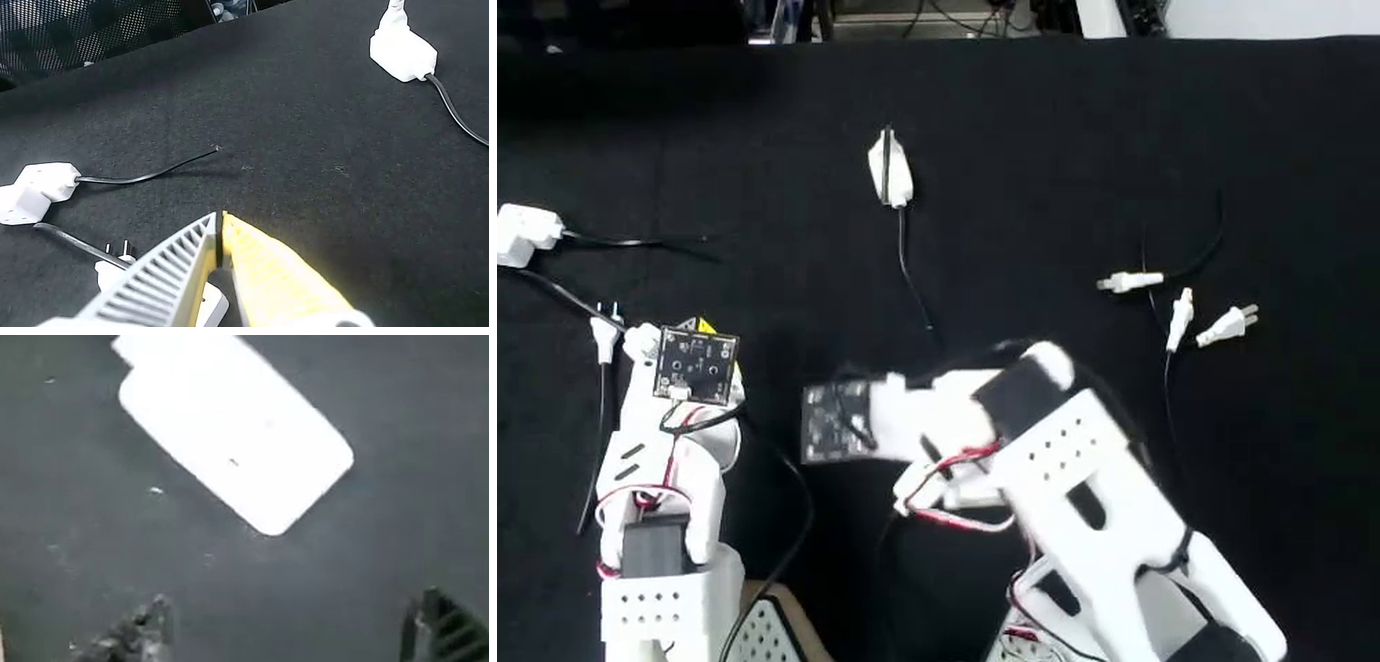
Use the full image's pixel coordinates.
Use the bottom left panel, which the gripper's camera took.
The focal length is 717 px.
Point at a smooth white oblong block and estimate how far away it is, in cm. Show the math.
Pixel: (234, 421)
Edges: (175, 461), (268, 363)
Apparent size = √((268 - 175)² + (461 - 363)²) = 135 px
True size ≈ 3.4 cm
Distance = focal length · true size / apparent size = 717 · 3.4 / 135 = 18.1 cm
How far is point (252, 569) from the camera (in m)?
0.202
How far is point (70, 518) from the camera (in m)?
0.192
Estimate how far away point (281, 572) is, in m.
0.203
